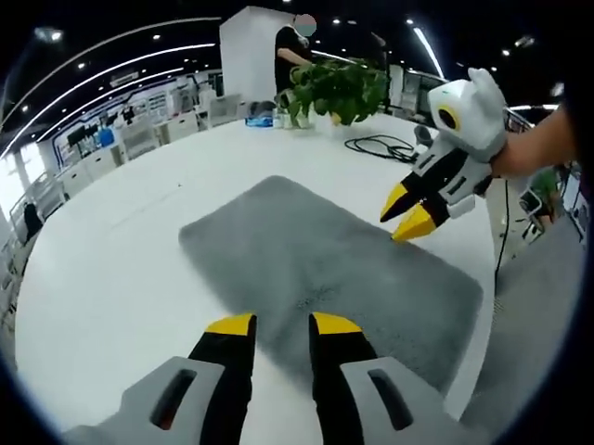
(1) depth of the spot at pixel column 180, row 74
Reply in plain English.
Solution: The picture puts the spot at pixel column 180, row 74 at a depth of 3.849 m.
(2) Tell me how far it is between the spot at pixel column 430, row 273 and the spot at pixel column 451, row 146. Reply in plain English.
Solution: The spot at pixel column 430, row 273 and the spot at pixel column 451, row 146 are 0.155 m apart.
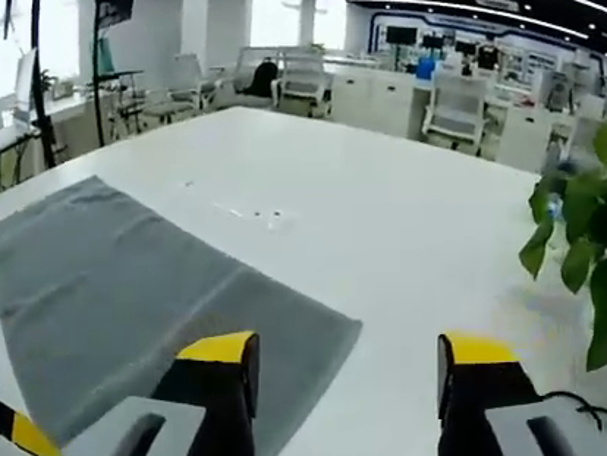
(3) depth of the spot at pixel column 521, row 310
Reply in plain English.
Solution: The picture puts the spot at pixel column 521, row 310 at a depth of 0.319 m.
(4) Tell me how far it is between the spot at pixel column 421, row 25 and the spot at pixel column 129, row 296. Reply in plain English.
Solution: The spot at pixel column 421, row 25 and the spot at pixel column 129, row 296 are 6.970 m apart.
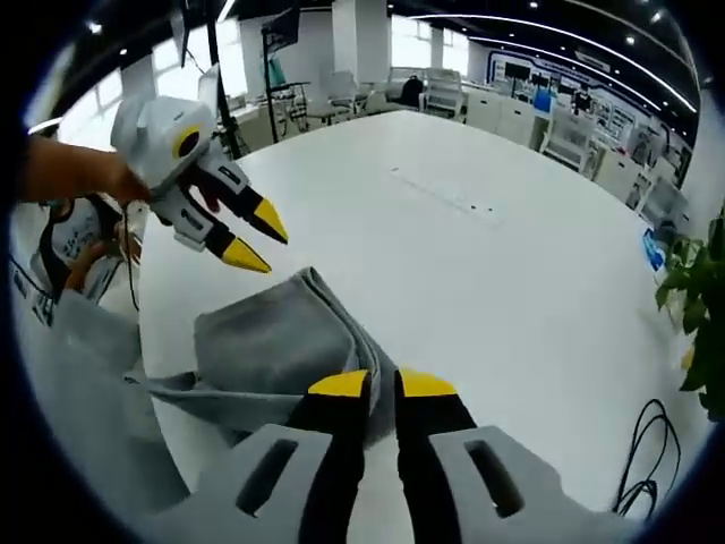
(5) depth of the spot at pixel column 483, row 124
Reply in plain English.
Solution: The picture puts the spot at pixel column 483, row 124 at a depth of 2.122 m.
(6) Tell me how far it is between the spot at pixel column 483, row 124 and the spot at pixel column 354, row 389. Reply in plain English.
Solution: The spot at pixel column 483, row 124 and the spot at pixel column 354, row 389 are 2.855 m apart.
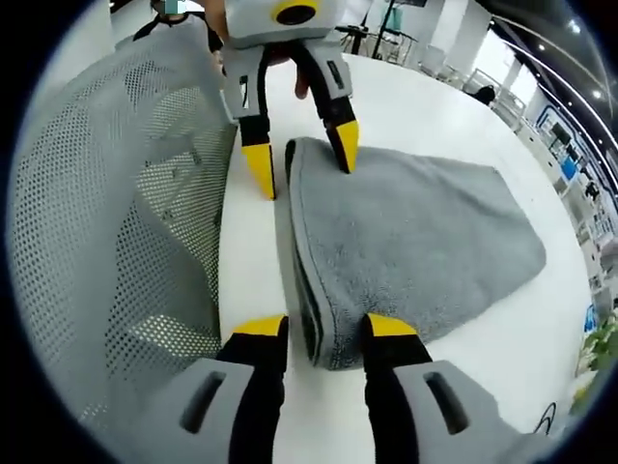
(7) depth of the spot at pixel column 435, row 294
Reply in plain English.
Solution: The picture puts the spot at pixel column 435, row 294 at a depth of 0.129 m.
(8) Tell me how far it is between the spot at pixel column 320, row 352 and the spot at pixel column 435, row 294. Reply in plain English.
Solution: The spot at pixel column 320, row 352 and the spot at pixel column 435, row 294 are 0.093 m apart.
